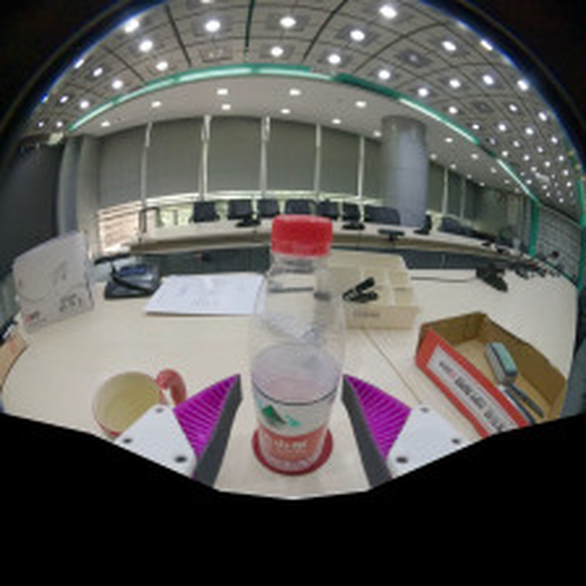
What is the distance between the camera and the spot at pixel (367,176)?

Looks like 548.5 cm.

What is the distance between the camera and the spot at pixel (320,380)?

Looks like 12.7 cm.

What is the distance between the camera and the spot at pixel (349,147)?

Looks like 498.4 cm.

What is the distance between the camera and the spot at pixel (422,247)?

Looks like 196.8 cm.

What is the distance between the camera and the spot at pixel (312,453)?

Looks like 17.0 cm.

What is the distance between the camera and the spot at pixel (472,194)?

Looks like 654.0 cm.

